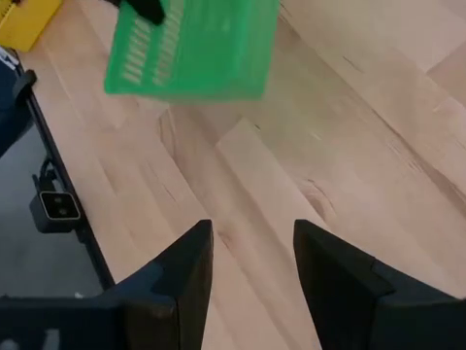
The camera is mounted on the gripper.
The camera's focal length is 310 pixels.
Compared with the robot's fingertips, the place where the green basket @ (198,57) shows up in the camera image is higher.
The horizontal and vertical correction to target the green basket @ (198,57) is 0.04 metres left and 0.06 metres up.
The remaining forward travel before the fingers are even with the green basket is 0.20 metres.
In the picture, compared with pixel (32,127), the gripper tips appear lower.
